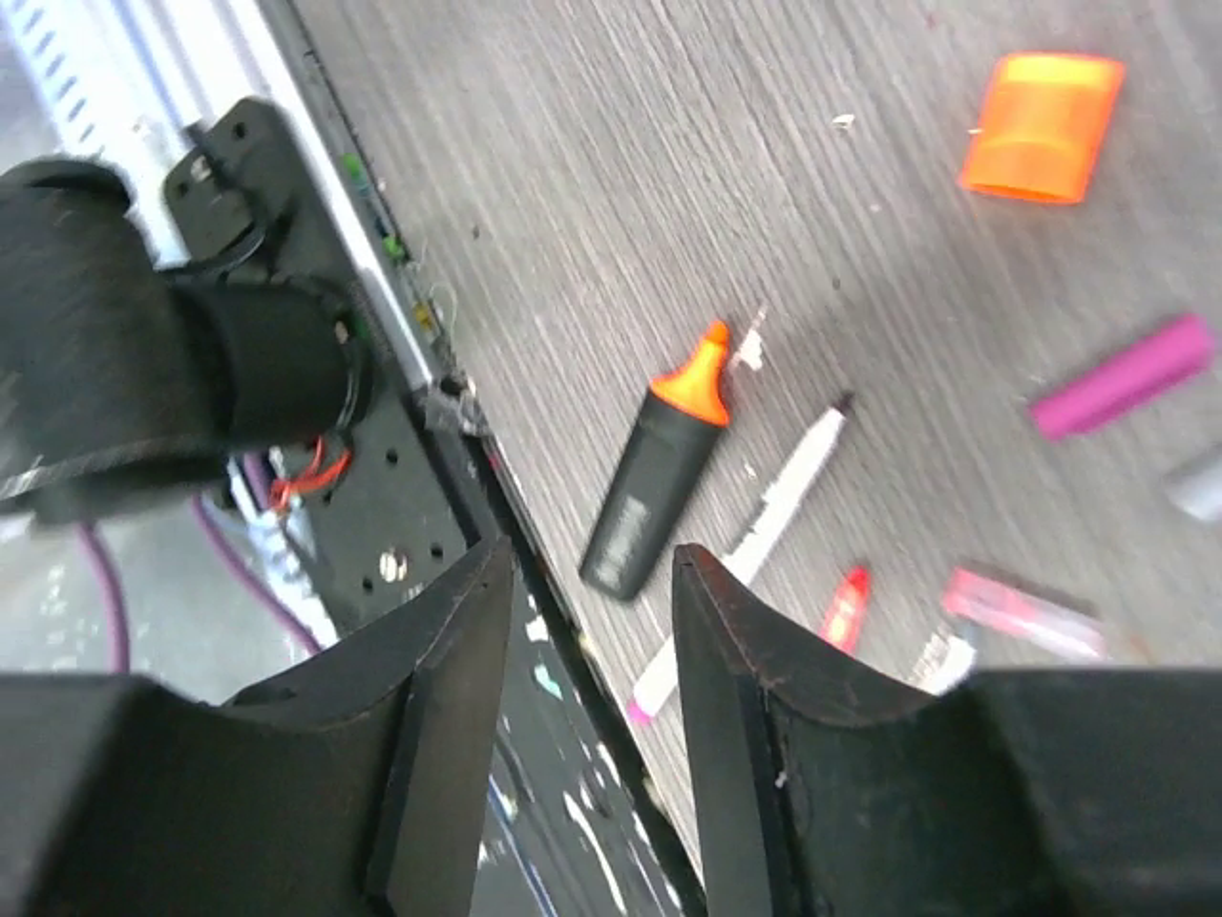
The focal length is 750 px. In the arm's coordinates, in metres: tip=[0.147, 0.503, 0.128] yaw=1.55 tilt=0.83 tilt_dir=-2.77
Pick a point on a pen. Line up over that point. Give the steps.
Pen: pixel (655, 686)
Spot straight below the gripper: (720, 485)
Offset right in the picture ≈ -0.020 m
Offset up in the picture ≈ -0.072 m
Picture right, in the arm's axes = (cos(yaw), sin(yaw)) = (cos(1.55), sin(1.55)) = (0.021, 1.000)
Picture up, in the arm's axes = (-sin(yaw), cos(yaw)) = (-1.000, 0.021)
Move = offset right × picture right + offset up × picture up = -0.020 × (0.021, 1.000) + (-0.072) × (-1.000, 0.021) = (0.072, -0.022) m
New position = tip + move = (0.147, 0.503) + (0.072, -0.022) = (0.219, 0.481) m
Length of the move = √(0.072² + (-0.022)²) = 0.075 m
Lined up before moving (within 0.02 m)? 0.075 ≥ 0.02, so no
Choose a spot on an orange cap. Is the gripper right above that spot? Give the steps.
Orange cap: pixel (1051, 104)
Spot straight below the gripper: (720, 485)
Offset right in the picture ≈ 0.086 m
Offset up in the picture ≈ 0.100 m
Picture right, in the arm's axes = (cos(yaw), sin(yaw)) = (cos(1.55), sin(1.55)) = (0.021, 1.000)
Picture up, in the arm's axes = (-sin(yaw), cos(yaw)) = (-1.000, 0.021)
Move = offset right × picture right + offset up × picture up = 0.086 × (0.021, 1.000) + 0.100 × (-1.000, 0.021) = (-0.098, 0.088) m
New position = tip + move = (0.147, 0.503) + (-0.098, 0.088) = (0.049, 0.591) m
Length of the move = √((-0.098)² + 0.088²) = 0.132 m
Lined up (within 0.02 m)? 0.132 ≥ 0.02, so no
